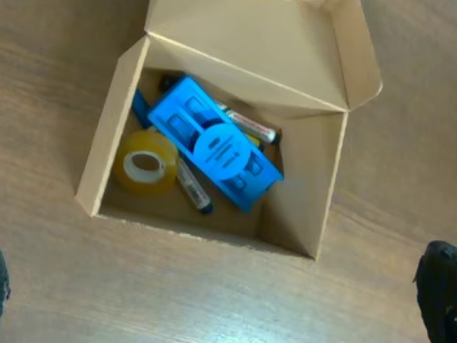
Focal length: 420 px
Straight-line range from the fingertips to the yellow tape roll: 29.0 cm.
The box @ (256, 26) is located 30.0 cm from the end effector's fingertips.
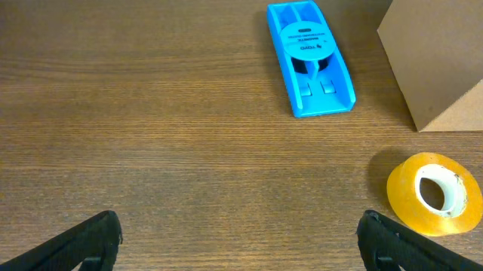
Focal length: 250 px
Straight-line range from the fingertips to the box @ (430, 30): 21.7 cm.
The yellow tape roll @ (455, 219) is located 15.6 cm from the end effector's fingertips.
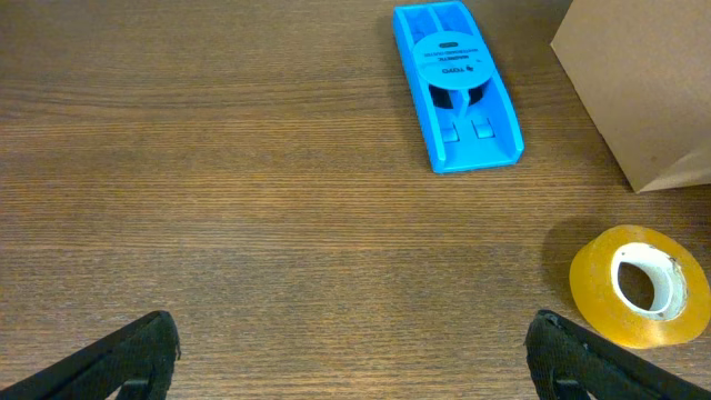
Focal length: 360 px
Straight-line range from the fingertips to the box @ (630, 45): 21.8 cm.
The yellow tape roll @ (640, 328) is located 14.4 cm from the end effector's fingertips.
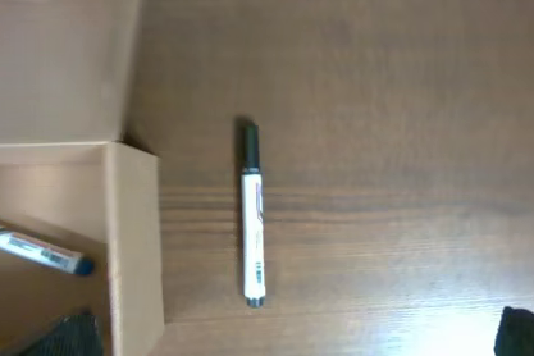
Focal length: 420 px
Straight-line range from the fingertips to the box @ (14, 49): 25.0 cm.
